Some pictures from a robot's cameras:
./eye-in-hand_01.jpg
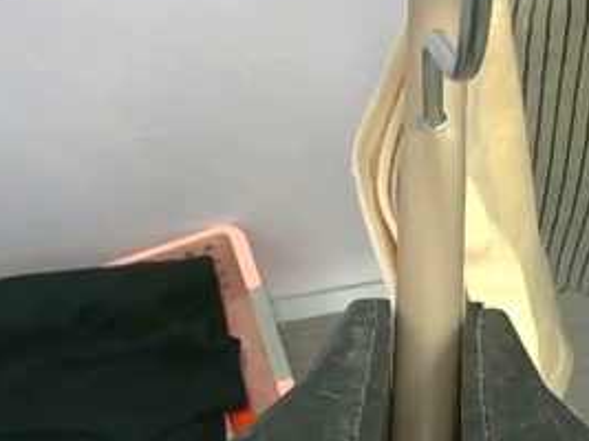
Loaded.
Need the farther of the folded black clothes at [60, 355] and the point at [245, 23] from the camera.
folded black clothes at [60, 355]
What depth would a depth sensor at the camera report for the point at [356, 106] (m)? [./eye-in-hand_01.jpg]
0.638
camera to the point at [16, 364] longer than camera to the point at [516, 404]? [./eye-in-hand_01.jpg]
yes
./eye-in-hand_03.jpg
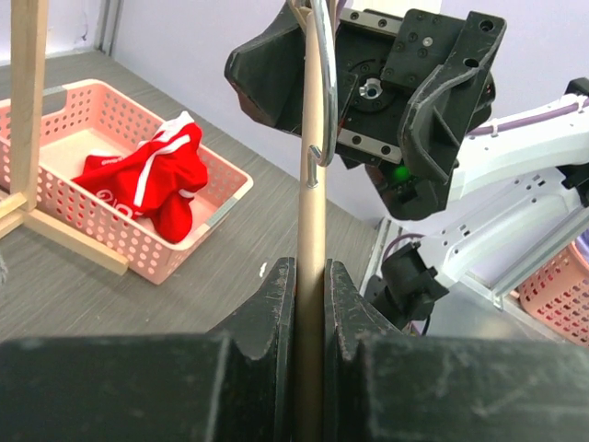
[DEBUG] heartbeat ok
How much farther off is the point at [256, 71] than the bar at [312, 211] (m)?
0.058
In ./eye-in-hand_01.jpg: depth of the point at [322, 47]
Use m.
0.601
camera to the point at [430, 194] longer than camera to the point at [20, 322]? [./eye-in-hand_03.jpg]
no
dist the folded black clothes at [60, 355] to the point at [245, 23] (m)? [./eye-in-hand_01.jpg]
0.274
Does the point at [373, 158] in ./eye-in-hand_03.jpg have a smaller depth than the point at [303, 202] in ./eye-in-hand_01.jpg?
yes
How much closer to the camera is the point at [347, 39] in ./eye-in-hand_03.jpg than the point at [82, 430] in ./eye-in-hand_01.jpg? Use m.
0.396
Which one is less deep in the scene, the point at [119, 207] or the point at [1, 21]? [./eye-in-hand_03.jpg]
point at [119, 207]
